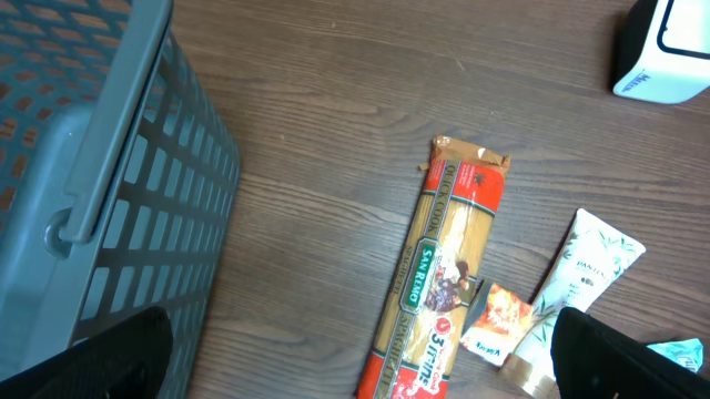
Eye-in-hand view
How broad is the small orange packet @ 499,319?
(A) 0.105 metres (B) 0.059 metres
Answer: B
